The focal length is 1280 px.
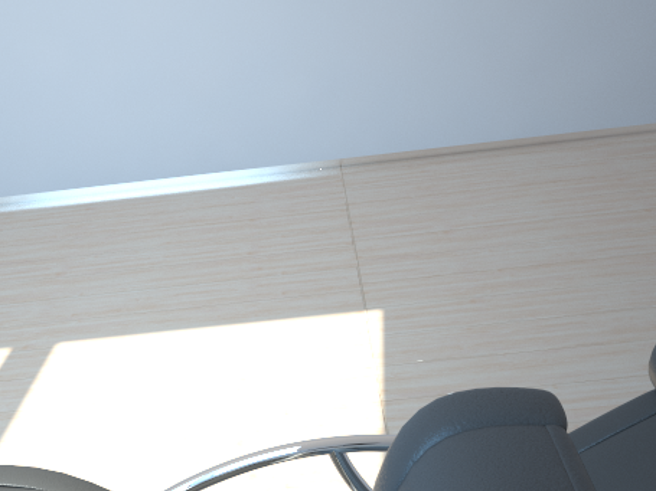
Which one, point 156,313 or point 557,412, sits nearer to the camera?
point 557,412

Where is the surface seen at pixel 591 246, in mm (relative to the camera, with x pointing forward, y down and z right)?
(5140, 0, 1027)

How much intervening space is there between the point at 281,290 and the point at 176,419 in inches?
42.0

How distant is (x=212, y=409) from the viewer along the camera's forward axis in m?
4.13

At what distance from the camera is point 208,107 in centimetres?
641

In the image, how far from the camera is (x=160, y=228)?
19.4ft

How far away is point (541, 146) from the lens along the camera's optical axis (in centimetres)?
651

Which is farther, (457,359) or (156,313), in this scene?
(156,313)

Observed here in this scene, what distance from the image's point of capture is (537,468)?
119 cm

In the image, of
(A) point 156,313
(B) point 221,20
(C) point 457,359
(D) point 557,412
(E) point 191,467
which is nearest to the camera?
(D) point 557,412

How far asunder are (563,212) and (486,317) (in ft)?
3.68

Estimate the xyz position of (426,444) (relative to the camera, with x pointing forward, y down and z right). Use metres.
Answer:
(1.29, 0.19, 0.09)

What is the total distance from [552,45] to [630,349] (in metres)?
2.50

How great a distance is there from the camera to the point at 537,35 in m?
6.36

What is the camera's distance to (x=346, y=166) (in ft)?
21.5

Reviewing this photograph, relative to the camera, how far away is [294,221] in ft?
19.1

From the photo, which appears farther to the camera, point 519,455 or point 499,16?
point 499,16

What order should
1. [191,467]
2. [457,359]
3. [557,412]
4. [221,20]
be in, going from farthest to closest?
[221,20], [457,359], [191,467], [557,412]

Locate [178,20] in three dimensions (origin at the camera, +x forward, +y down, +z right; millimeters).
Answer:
(6260, -1117, -743)

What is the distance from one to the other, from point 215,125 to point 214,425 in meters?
2.70

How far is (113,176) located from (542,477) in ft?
18.1

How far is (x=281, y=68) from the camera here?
20.9 feet

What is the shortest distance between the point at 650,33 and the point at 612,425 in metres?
4.35
